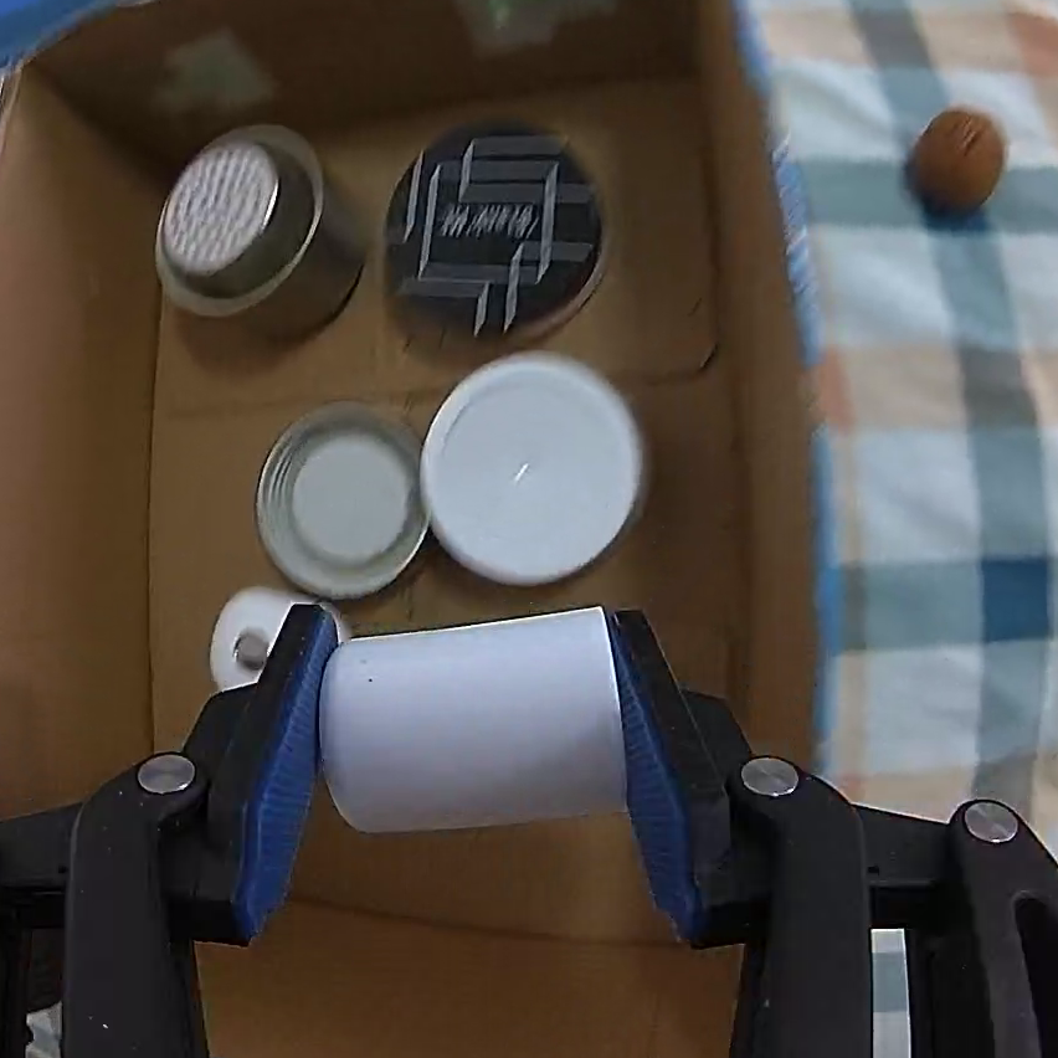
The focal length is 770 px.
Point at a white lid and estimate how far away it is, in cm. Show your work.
Pixel: (535, 448)
Edges: (459, 561), (601, 379)
Size in the image = √((601 − 459)² + (561 − 379)²) = 231 px
Physical size ≈ 7.0 cm
Distance from the camera = focal length × physical size / size in the image = 770 × 7.0 / 231 = 23.3 cm
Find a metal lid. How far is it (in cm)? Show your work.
Pixel: (343, 522)
Edges: (329, 406), (351, 596)
Size in the image = √((351 − 329)² + (596 − 406)²) = 191 px
Physical size ≈ 6.7 cm
Distance from the camera = focal length × physical size / size in the image = 770 × 6.7 / 191 = 27.0 cm
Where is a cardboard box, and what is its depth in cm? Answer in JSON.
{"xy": [502, 981], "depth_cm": 20.9}
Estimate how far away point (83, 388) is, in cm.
28.3
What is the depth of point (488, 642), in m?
0.10
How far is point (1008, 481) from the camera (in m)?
0.22
